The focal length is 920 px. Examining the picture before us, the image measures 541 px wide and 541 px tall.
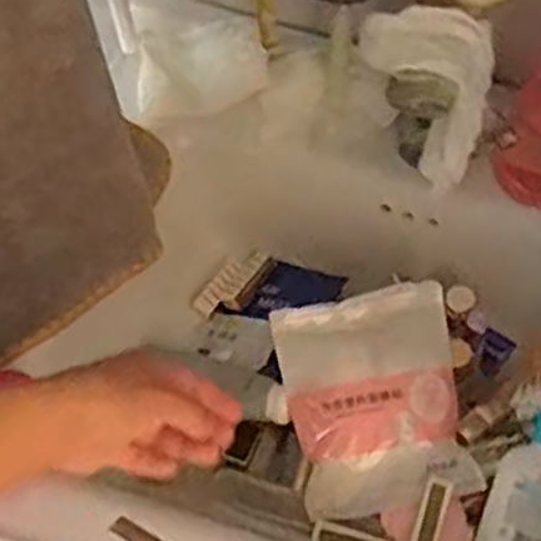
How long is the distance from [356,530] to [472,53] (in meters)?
0.37

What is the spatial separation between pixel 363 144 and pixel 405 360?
21.3cm

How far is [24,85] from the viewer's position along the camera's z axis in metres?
0.63

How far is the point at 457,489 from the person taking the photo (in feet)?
2.40

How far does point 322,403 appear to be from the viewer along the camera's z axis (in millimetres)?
737

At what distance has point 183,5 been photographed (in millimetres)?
894

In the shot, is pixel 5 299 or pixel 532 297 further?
pixel 532 297

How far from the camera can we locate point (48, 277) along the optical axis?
2.426ft

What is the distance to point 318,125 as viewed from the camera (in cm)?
83.3

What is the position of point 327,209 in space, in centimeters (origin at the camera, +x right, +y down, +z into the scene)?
(5.4, -5.8, 87.5)

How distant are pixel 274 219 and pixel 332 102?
13.0 centimetres

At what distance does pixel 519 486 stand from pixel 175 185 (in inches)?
15.82

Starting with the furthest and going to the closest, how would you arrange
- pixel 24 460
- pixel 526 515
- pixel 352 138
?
pixel 352 138 > pixel 526 515 > pixel 24 460

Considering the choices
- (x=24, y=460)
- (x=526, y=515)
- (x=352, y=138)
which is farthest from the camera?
(x=352, y=138)

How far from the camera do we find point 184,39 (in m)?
0.87

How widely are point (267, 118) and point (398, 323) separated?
0.23 m

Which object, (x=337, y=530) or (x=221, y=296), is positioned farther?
(x=221, y=296)

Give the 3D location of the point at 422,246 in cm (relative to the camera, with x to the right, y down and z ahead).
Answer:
(14.5, -2.3, 87.1)

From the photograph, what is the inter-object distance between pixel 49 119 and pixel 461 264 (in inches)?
15.96

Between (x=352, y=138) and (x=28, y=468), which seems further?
(x=352, y=138)

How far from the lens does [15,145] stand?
0.66m

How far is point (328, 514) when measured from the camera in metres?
0.72

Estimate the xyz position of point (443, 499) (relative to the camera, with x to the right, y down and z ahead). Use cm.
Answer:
(13.5, 17.8, 71.2)
